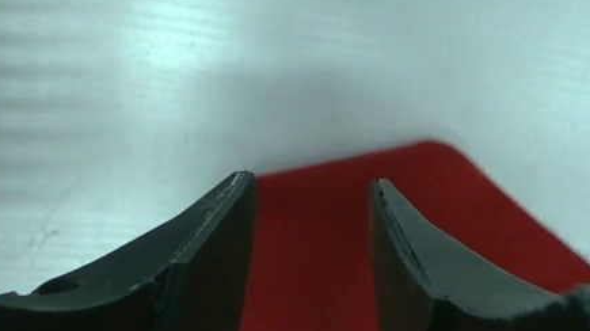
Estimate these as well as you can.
Question: How far do I shift left or right to line up with the red fabric @ (303, 312)?
Answer: left by 0.4 centimetres

